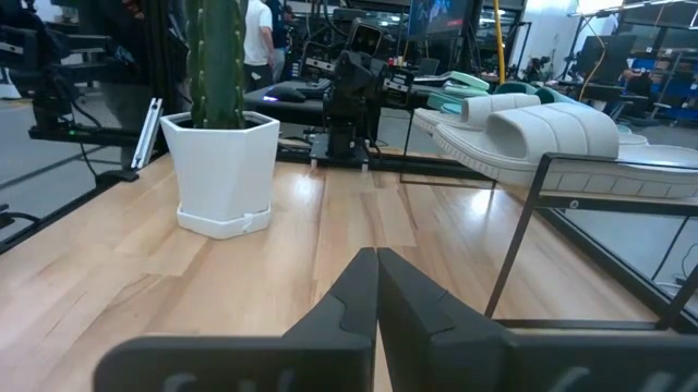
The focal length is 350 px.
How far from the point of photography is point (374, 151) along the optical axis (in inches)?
32.68

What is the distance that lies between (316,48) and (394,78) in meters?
0.14

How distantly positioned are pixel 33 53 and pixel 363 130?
2.178 ft

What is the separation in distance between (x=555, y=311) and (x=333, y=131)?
1.706 ft

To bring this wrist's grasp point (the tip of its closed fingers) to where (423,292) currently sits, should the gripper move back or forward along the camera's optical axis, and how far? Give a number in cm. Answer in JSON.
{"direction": "back", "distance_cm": 3.5}

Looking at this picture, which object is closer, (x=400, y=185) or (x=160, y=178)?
(x=160, y=178)

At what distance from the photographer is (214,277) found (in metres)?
0.38

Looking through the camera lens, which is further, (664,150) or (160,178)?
(160,178)

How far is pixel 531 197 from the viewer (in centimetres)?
29.1

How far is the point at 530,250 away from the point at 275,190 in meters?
0.42

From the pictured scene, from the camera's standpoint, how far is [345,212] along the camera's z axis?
22.27 inches

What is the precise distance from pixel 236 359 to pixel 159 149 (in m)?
0.82

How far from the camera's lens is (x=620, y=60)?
406.0 centimetres

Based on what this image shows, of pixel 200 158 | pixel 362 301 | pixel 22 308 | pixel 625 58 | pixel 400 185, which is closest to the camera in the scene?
pixel 362 301

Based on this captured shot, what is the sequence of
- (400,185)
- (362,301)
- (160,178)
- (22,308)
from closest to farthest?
(362,301) < (22,308) < (160,178) < (400,185)

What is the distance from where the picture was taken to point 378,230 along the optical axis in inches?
20.54

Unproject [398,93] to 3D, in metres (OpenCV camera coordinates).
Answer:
(0.087, -0.176, 0.594)

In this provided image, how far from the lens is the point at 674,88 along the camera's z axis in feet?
14.10

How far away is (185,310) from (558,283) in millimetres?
429

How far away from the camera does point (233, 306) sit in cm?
34.3

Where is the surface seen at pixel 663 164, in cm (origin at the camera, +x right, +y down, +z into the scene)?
(26.8, -2.8, 29.7)

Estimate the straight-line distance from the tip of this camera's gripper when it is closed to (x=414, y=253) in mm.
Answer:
376

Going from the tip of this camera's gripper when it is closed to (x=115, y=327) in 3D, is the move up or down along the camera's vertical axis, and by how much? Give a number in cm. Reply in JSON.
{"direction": "down", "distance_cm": 9.4}

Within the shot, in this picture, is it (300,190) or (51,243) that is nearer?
(51,243)

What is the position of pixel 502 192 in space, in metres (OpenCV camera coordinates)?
(0.322, -0.012, 0.733)

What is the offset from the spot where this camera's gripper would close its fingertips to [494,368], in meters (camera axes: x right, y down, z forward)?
(0.006, 0.001, -0.069)

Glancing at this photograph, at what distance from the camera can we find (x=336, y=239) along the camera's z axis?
485 millimetres
